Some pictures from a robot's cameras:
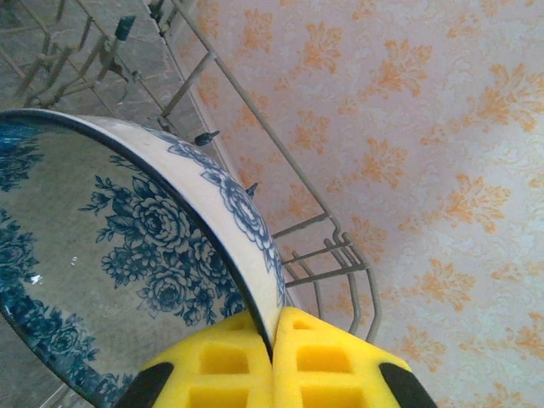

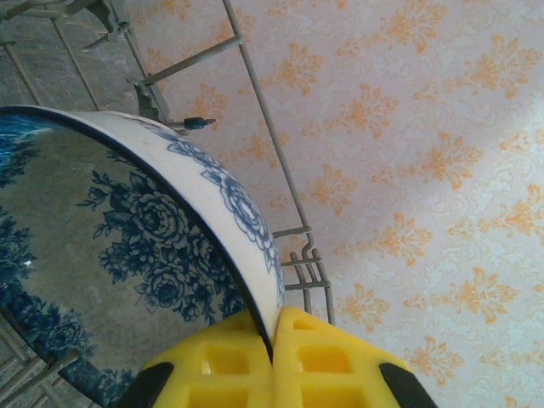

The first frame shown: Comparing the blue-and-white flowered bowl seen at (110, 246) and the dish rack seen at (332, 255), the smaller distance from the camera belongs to the blue-and-white flowered bowl.
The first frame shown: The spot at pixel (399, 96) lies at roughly 323 mm from the camera.
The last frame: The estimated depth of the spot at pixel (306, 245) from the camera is 398 mm.
